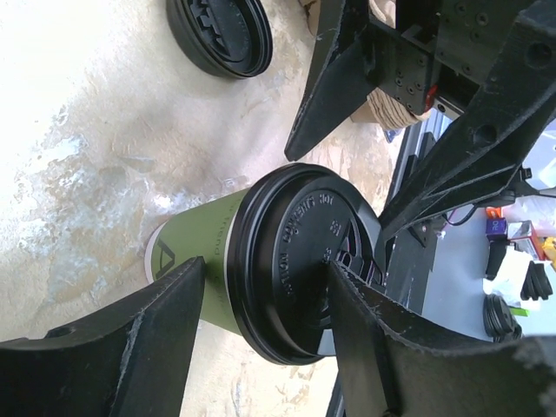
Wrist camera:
Q1. From this vantage point, how far off is the point at 125,185, in inches? Leave out the unit.
A1. 8.1

Q2. From this vantage point, how far off is the point at 438,311, in inches? Leave out the unit.
A2. 21.4

Q3. From this vantage point, how far off is the point at 474,228, in inches? Leave out the unit.
A3. 29.6

